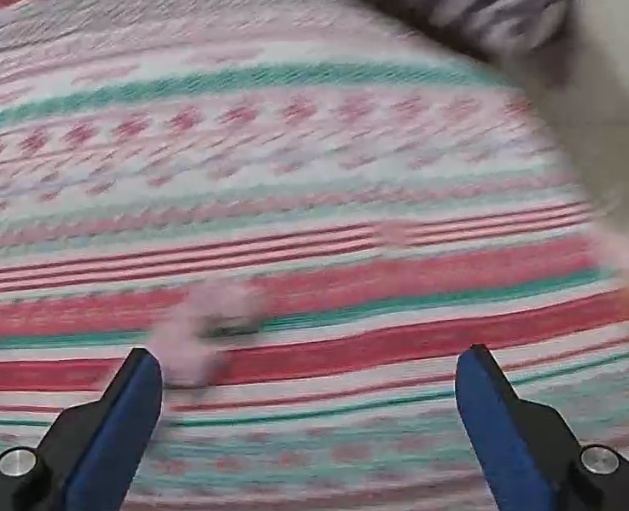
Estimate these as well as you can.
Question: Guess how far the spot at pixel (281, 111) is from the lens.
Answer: ~25.6 centimetres

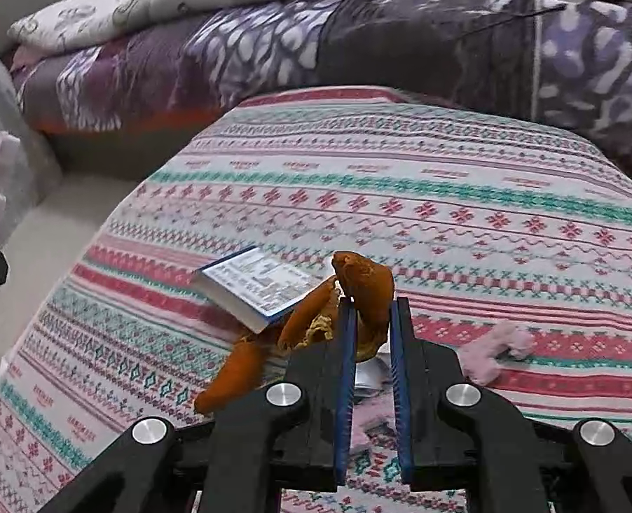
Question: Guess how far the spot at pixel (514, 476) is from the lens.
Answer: ~5.5 centimetres

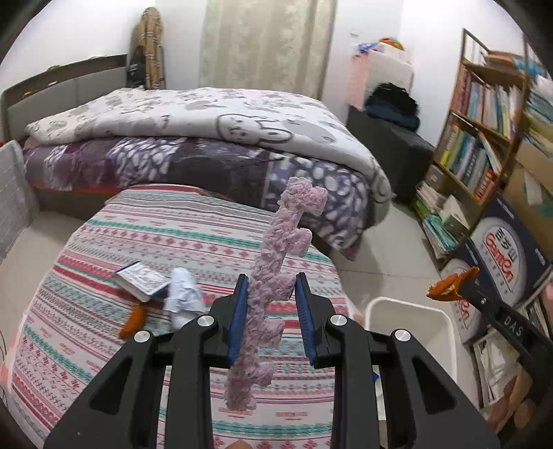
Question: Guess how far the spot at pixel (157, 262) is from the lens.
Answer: ~33.8 centimetres

